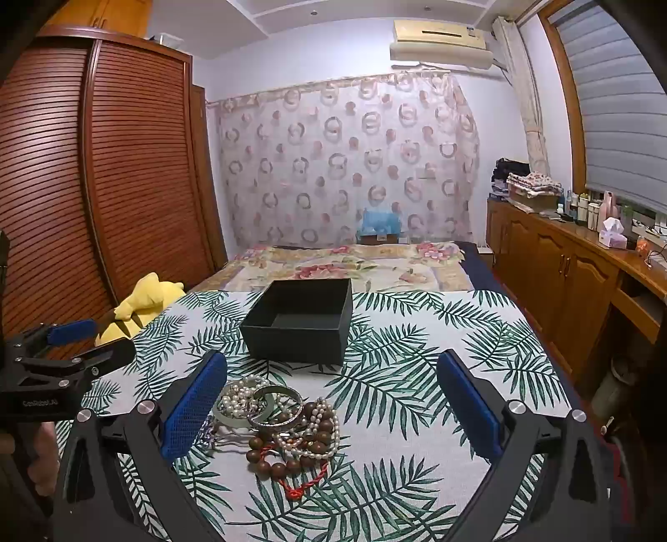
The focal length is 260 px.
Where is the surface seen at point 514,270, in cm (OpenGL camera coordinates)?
(132.4, 7.9, -152.5)

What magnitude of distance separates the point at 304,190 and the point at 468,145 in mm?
1486

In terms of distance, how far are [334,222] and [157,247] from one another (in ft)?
4.979

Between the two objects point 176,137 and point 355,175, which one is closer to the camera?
point 176,137

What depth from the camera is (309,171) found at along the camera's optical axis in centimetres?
206.1

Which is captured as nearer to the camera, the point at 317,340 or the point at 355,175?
the point at 317,340

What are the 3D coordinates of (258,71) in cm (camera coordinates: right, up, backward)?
(-67.9, 193.0, -171.0)

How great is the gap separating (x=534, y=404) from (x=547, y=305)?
4.483 feet

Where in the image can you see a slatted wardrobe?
[104, 167]

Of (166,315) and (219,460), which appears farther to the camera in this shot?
(166,315)

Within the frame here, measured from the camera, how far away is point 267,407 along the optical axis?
241 mm

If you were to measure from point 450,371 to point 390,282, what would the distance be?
1.054 metres

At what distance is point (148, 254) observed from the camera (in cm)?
96.0

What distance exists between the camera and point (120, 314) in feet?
1.898

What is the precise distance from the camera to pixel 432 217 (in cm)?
203.0

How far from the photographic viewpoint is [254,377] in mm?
274

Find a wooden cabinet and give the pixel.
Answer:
(559, 267)

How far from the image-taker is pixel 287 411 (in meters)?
0.231

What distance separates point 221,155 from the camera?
2.086 metres
